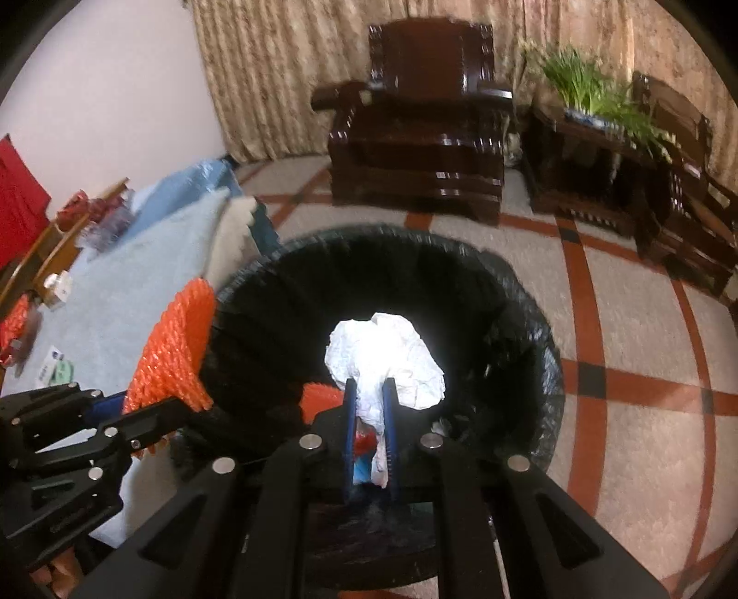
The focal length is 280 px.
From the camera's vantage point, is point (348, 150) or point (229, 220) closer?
point (229, 220)

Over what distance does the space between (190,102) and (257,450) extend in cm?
269.0

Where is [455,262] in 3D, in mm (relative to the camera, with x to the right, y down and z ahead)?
(86, -51, 273)

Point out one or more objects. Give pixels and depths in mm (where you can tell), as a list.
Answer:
- crumpled white tissue (387, 360): 137 mm
- plant stand (595, 152)
- small box (48, 366)
- dark wooden armchair (425, 129): 1083 mm

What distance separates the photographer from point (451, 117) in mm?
1240

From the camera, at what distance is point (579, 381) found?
2.114ft

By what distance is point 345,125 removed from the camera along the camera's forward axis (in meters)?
1.067

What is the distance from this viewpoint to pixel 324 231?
1.030 feet

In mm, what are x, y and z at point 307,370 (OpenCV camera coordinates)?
(-92, 85, 413)

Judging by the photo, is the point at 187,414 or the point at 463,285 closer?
the point at 187,414

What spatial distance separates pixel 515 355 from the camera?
217 mm

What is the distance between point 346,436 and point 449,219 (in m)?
1.240

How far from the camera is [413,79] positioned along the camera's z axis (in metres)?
1.168

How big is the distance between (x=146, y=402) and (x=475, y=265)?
28.4 centimetres

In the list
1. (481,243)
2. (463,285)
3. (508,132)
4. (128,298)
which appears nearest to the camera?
(463,285)

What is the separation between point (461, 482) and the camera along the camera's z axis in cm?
6.0

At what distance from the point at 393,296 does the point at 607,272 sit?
1.136 meters

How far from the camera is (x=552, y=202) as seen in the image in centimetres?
109.4
